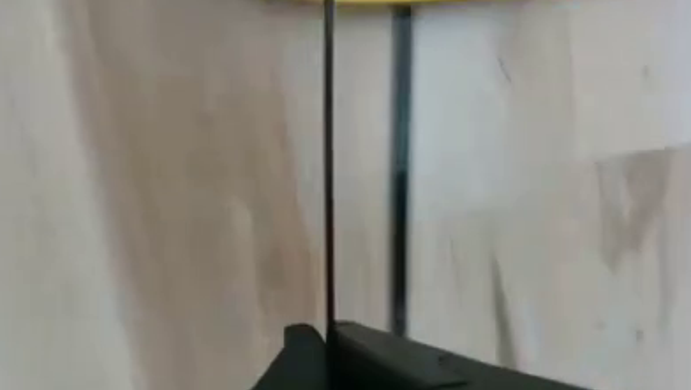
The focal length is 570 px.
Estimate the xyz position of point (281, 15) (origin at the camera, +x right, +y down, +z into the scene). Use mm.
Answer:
(-17, -45, 146)

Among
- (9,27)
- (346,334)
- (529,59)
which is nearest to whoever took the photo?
(346,334)

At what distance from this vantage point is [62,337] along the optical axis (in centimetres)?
14.4

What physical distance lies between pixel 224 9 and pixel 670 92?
11.9cm

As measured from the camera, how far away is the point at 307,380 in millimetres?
74

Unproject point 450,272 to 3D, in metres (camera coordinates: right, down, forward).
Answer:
(0.028, 0.022, 0.160)

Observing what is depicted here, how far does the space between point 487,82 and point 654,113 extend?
0.153 feet

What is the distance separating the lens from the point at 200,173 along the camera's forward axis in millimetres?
146

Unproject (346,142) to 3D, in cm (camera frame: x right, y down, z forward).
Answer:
(0.0, -1.3, 15.2)

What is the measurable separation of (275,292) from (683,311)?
0.116 metres

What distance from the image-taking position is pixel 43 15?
13.6cm

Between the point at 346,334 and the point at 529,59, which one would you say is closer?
the point at 346,334

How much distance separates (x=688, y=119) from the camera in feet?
0.545

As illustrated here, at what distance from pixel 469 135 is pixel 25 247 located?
0.121 metres

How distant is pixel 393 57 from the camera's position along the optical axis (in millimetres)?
151

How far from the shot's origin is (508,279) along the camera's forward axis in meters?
0.163

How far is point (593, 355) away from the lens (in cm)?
16.9

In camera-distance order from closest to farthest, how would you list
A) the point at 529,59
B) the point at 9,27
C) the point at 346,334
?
1. the point at 346,334
2. the point at 9,27
3. the point at 529,59

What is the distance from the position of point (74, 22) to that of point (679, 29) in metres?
0.154

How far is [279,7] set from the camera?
0.477ft

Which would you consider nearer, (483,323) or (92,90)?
(92,90)

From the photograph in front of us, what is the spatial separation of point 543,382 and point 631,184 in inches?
4.49
